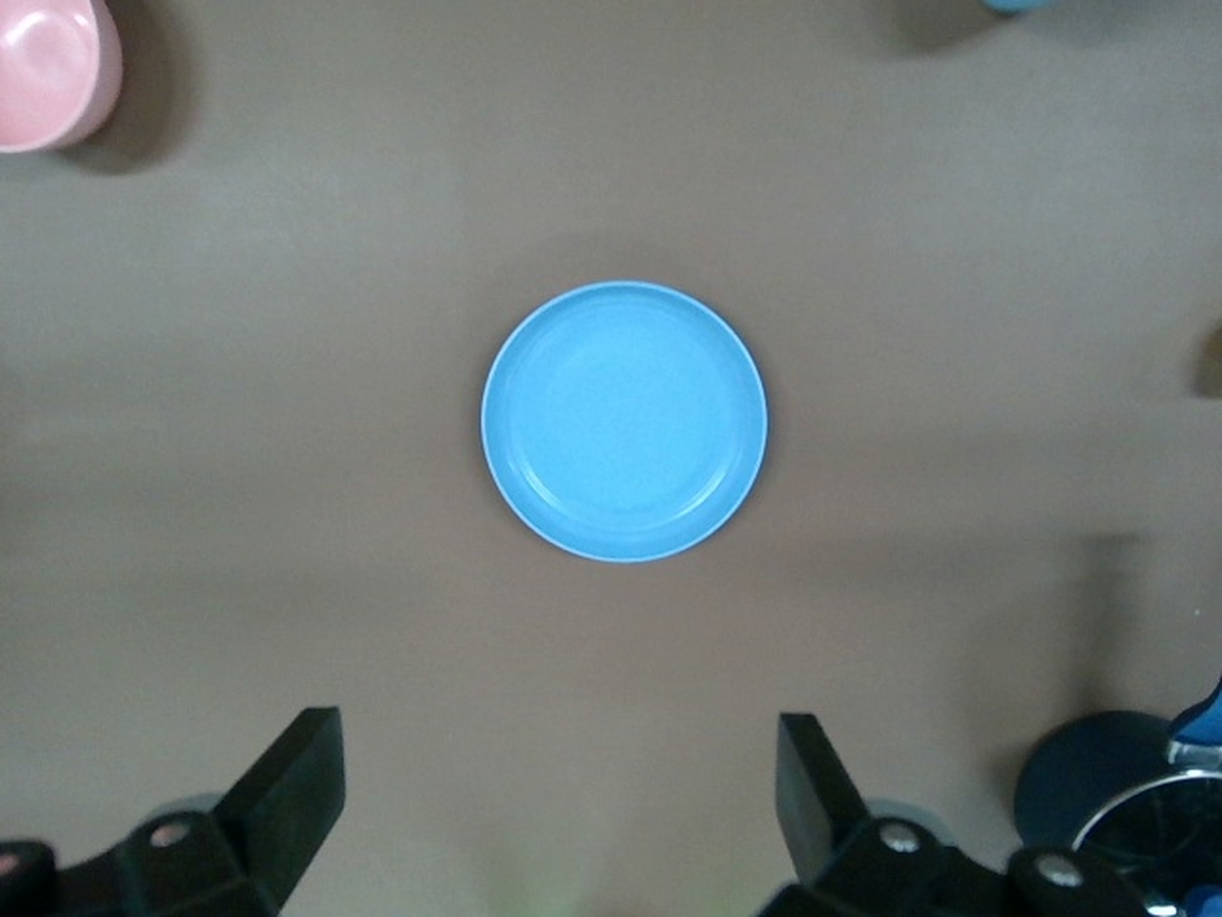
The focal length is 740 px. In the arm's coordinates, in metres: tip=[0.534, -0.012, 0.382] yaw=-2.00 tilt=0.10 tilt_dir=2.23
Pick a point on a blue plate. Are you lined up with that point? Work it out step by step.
Blue plate: at (625, 411)
Going straight down, the gripper lands at: (618, 439)
Offset right in the picture ≈ 0.005 m
Offset up in the picture ≈ 0.020 m
Picture right, in the arm's axes = (cos(yaw), sin(yaw)) = (cos(-2.00), sin(-2.00)) = (-0.416, -0.909)
Picture up, in the arm's axes = (-sin(yaw), cos(yaw)) = (0.909, -0.416)
Move = offset right × picture right + offset up × picture up = 0.005 × (-0.416, -0.909) + 0.020 × (0.909, -0.416) = (0.016, -0.013) m
Target = tip + move = (0.534, -0.012) + (0.016, -0.013) = (0.550, -0.025) m
Distance to move = √(0.016² + (-0.013)²) = 0.021 m
Lined up (within 0.02 m)? 0.021 ≥ 0.02, so no
